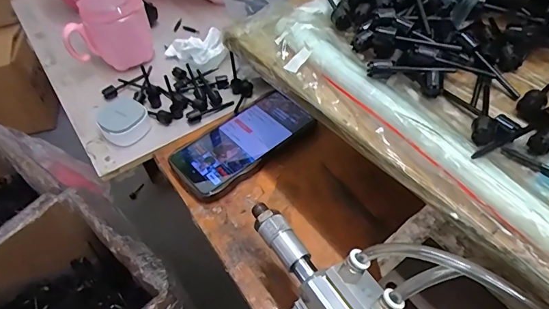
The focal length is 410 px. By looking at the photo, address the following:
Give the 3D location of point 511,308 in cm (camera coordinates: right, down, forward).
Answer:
(16.6, 10.8, 28.6)

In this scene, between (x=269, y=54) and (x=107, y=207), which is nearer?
(x=269, y=54)

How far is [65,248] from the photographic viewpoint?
80.4 centimetres

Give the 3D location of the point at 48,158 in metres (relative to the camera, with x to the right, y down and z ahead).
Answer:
(-0.559, 0.010, 1.002)

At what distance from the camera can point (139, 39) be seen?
1.879 ft

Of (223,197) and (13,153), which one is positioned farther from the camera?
(13,153)

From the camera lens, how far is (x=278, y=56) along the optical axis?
1.146 feet

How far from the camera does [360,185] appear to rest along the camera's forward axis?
17.11 inches

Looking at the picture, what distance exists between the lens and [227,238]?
1.307 feet

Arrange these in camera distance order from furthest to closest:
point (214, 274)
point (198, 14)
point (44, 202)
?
1. point (214, 274)
2. point (44, 202)
3. point (198, 14)

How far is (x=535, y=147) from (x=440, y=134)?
0.061 meters

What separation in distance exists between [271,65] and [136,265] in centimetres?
47.2

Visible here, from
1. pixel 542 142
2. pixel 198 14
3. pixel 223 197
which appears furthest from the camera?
pixel 198 14

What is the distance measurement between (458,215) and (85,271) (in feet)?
2.658

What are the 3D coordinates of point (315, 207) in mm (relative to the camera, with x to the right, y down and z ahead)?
(43, 55, 421)

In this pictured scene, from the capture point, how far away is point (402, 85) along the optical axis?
1.019 ft

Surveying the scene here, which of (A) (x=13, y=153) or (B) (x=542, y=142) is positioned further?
(A) (x=13, y=153)

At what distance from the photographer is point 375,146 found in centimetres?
28.3

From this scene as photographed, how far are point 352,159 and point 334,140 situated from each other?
29mm

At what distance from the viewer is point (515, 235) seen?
0.225 metres

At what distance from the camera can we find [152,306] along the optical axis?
0.619 meters

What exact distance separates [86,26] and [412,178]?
1.469 feet
